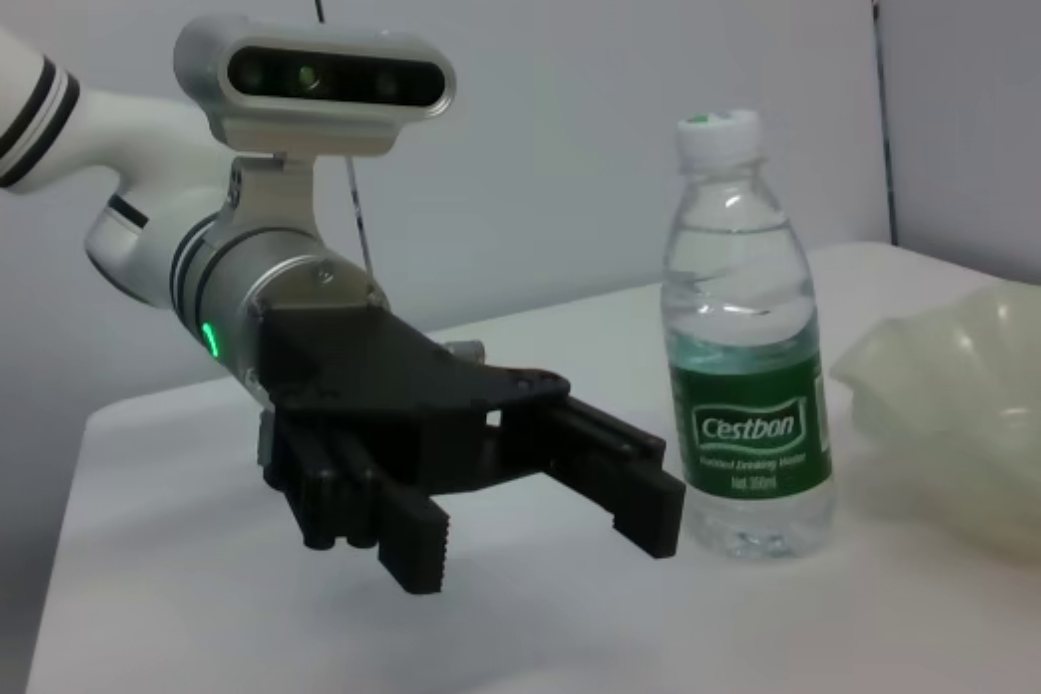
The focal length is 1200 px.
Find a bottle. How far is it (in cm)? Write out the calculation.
Pixel: (740, 322)
Endpoints: (717, 115), (766, 557)
Apparent size = sqrt((766 - 717)^2 + (557 - 115)^2) = 445 px
True size: about 17.8 cm
Depth = focal length * true size / apparent size = 1200 * 17.8 / 445 = 48.0 cm
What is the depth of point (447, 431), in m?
0.332
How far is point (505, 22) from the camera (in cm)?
85.8
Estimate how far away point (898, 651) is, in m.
0.418
